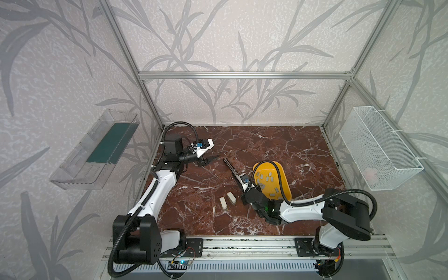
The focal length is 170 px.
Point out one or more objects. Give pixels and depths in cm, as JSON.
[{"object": "white mini stapler", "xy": [222, 199], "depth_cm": 86.6}, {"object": "aluminium base rail", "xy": [214, 248], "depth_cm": 76.8}, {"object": "green circuit board", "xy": [173, 265], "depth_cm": 74.2}]
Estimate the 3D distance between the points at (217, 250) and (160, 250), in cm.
38.1
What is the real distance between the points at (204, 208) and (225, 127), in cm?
57.6
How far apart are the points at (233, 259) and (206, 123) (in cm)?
85.4
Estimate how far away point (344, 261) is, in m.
0.717
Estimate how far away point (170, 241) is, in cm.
58.3
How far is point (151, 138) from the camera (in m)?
1.157
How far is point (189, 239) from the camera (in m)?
0.768
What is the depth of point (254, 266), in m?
0.716
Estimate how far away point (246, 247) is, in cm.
76.9
